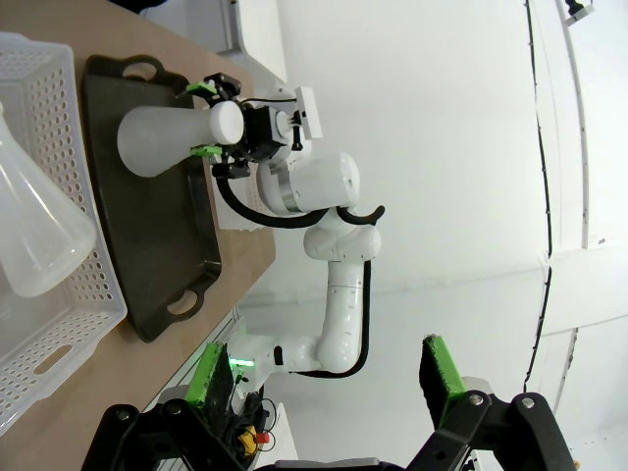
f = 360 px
less depth (the spot at (140, 138) vs the spot at (576, 277)) = spot at (140, 138)
depth reading for the spot at (437, 167) (inches) = 61.2
the spot at (193, 335) distance from lens (inches) = 23.8
closer to viewer the spot at (337, 72) vs the spot at (144, 402) = spot at (144, 402)
